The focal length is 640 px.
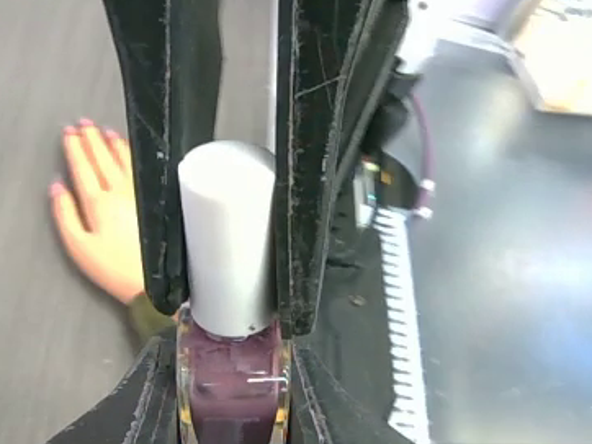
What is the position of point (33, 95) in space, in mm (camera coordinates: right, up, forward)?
(-224, 108, 540)

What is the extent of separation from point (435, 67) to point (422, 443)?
1.443 ft

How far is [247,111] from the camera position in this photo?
2.004 ft

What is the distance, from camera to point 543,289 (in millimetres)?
592

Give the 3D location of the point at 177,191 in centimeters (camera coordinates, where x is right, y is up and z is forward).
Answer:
(-1.9, 0.5, 10.1)

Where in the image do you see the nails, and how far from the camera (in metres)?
(69,129), 0.504 metres

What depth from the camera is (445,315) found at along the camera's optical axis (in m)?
0.539

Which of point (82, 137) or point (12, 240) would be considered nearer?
point (12, 240)

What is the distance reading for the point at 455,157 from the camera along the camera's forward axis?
66.4 centimetres

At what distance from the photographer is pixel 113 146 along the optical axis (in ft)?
1.687

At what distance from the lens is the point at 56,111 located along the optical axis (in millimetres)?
538

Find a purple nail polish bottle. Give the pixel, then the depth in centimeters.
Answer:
(233, 441), 11.0 centimeters

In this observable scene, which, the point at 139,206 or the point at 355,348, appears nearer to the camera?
the point at 139,206

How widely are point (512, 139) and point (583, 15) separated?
265 mm

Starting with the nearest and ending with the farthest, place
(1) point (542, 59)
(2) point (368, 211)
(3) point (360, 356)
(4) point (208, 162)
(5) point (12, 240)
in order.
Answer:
(4) point (208, 162) < (5) point (12, 240) < (3) point (360, 356) < (2) point (368, 211) < (1) point (542, 59)

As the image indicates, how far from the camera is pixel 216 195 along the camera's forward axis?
9.3cm

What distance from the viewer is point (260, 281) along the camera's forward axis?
105mm

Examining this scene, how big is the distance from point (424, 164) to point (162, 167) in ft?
1.854

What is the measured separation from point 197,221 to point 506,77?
2.442ft
